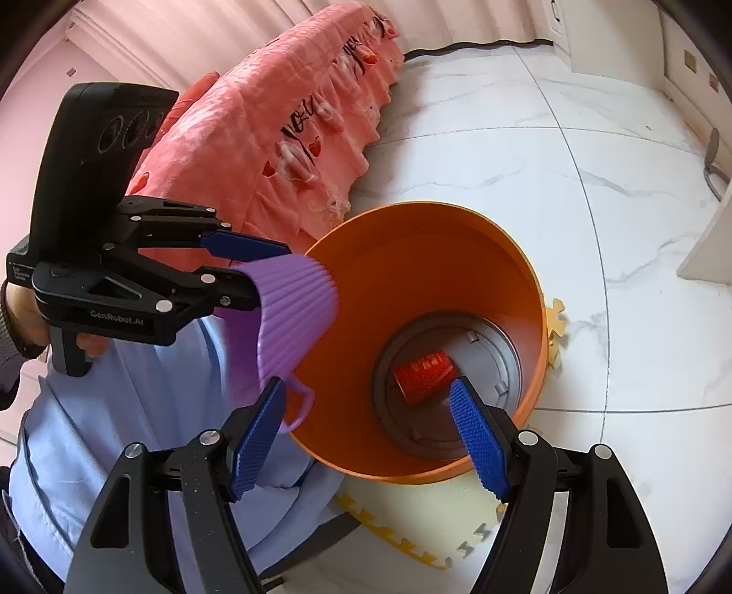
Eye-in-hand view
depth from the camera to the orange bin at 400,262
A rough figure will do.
315 millimeters
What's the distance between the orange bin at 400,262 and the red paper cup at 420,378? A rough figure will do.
186 millimeters
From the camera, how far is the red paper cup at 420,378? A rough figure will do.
408 millimeters
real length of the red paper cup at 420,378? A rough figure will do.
86 millimeters
